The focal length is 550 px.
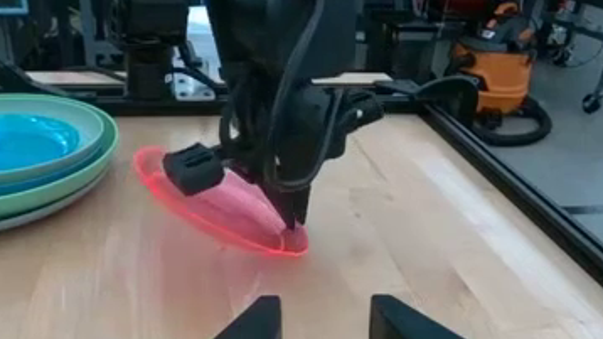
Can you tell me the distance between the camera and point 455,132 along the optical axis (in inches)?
27.25

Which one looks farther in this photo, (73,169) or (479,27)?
(479,27)

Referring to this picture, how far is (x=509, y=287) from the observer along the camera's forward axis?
433mm

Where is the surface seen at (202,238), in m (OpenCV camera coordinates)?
(-0.084, 0.059, 0.457)

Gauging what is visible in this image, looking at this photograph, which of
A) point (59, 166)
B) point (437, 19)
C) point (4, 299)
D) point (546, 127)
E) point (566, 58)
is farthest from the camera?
point (566, 58)

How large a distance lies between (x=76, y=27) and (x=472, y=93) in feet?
8.966

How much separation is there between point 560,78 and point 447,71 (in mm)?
1336

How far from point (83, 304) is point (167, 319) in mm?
62

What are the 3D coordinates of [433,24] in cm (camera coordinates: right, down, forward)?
(74.3, -81.2, 324.4)

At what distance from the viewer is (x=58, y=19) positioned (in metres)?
2.902

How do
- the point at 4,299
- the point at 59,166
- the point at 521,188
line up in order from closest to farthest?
1. the point at 4,299
2. the point at 59,166
3. the point at 521,188

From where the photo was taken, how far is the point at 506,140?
302.0 cm

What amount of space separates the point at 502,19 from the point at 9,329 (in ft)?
11.115

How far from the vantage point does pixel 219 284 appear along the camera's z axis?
404mm

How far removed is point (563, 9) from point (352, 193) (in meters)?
3.942

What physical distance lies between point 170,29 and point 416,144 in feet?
1.062

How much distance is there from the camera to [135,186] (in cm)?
52.5

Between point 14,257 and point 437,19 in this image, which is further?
point 437,19

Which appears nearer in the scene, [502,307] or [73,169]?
[502,307]

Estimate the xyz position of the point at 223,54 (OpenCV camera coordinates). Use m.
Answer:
(-0.056, -0.081, 0.396)

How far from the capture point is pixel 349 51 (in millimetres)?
348

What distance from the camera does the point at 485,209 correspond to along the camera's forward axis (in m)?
0.544

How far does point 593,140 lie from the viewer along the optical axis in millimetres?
3175
